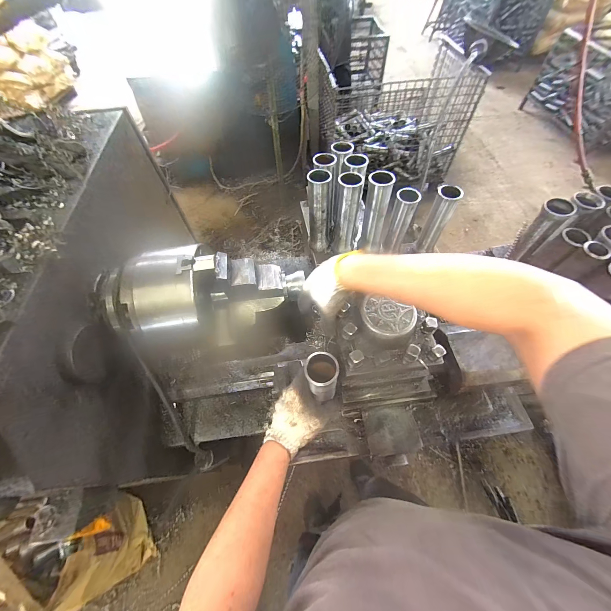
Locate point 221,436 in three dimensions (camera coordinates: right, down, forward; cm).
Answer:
(-19.5, 30.5, 60.7)

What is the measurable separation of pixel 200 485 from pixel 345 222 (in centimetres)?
129.1

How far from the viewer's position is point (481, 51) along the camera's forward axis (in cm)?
61.6

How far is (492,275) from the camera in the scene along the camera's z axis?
0.859 ft

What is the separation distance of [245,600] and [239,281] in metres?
0.415

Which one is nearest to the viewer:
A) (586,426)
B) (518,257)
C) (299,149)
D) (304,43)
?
(586,426)

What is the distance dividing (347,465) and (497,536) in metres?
1.157

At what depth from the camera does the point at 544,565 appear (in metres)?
0.182

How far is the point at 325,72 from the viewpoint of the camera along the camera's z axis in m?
1.675

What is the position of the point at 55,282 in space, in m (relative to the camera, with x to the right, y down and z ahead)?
(-0.366, -0.034, 0.382)

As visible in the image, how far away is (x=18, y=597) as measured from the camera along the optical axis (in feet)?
2.116

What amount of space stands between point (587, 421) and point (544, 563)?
10.4 cm

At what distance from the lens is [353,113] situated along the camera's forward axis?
1.879 metres

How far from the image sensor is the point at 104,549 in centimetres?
80.4

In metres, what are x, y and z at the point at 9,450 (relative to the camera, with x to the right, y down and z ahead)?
(-0.352, 0.173, 0.310)

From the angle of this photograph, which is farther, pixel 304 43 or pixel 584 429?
pixel 304 43

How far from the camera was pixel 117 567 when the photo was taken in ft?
3.223

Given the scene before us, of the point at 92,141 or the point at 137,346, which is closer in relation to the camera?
the point at 137,346

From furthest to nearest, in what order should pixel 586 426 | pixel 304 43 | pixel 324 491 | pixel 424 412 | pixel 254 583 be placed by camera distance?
pixel 304 43 → pixel 324 491 → pixel 424 412 → pixel 254 583 → pixel 586 426

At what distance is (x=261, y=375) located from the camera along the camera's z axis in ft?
1.959

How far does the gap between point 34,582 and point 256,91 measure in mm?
2142

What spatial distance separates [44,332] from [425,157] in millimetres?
2321

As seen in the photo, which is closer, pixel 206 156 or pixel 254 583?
pixel 254 583
